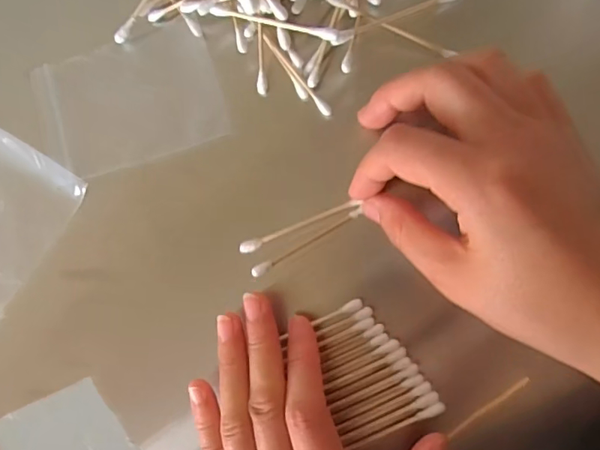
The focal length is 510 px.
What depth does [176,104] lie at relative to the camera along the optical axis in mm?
269

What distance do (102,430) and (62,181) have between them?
134 millimetres

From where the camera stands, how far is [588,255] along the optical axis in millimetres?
177

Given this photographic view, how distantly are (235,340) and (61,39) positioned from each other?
0.193 meters

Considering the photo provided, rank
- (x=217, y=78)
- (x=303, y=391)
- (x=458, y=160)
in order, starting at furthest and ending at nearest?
(x=217, y=78) > (x=303, y=391) > (x=458, y=160)

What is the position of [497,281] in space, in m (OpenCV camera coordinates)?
(0.072, 0.021, 0.189)

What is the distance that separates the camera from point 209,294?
0.914ft

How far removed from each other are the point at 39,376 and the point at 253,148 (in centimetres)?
16.8

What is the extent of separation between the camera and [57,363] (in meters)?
0.276

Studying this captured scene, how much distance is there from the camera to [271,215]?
278 mm

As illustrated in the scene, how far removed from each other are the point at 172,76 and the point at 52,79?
70 mm

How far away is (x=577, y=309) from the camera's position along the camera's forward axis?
0.594 ft

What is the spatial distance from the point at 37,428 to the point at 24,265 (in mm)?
88

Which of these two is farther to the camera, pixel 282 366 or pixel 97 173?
pixel 97 173

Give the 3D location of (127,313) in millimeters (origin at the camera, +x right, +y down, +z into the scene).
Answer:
(-92, 47, 275)

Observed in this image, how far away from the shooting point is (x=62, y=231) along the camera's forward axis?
0.909ft

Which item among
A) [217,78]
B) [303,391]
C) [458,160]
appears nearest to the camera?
[458,160]

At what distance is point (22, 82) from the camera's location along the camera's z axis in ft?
0.935

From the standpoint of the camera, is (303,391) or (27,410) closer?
(303,391)

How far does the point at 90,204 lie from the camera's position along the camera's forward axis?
0.274 meters

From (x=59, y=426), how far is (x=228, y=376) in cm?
10.9

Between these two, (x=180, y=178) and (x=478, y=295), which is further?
(x=180, y=178)

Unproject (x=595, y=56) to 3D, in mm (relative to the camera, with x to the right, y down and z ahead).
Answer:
(190, -108, 330)
